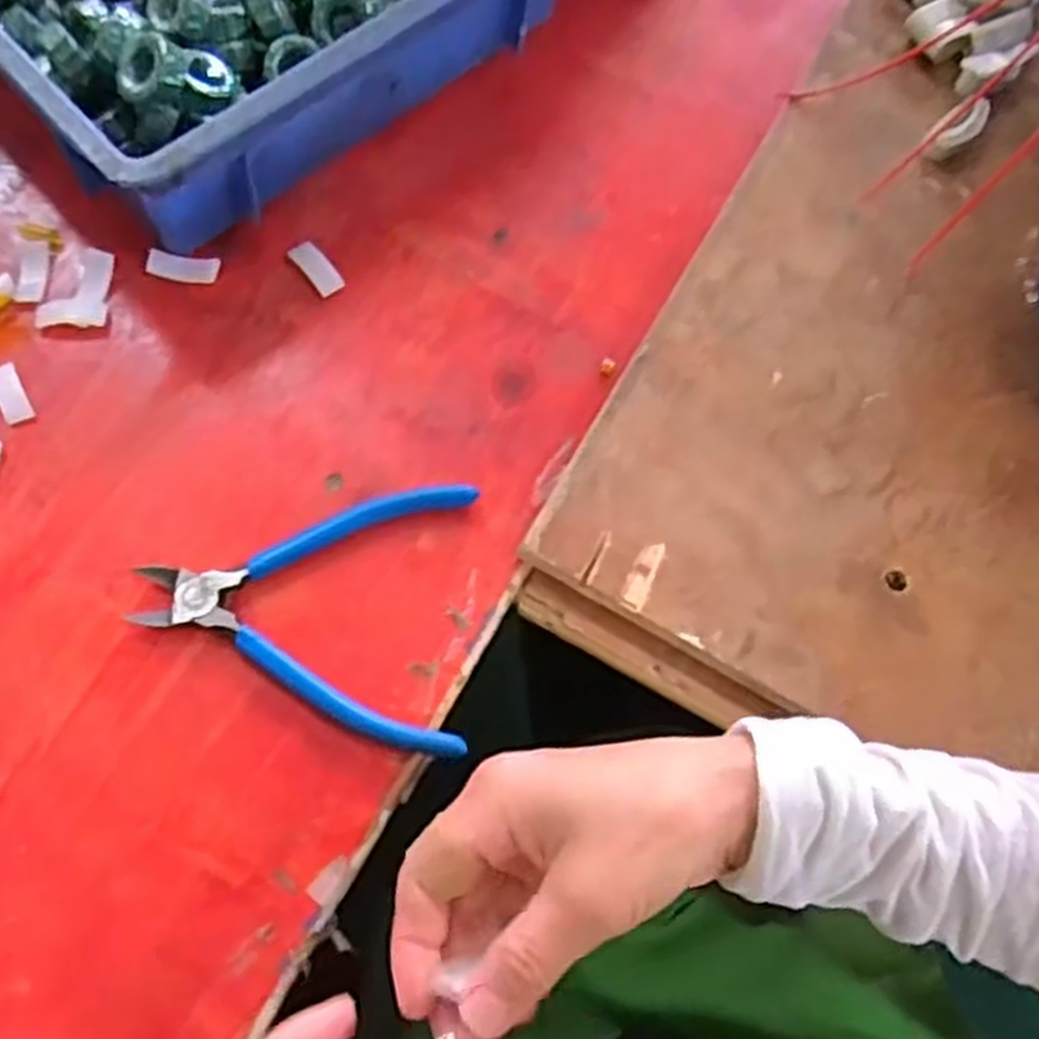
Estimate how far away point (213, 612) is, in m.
0.407
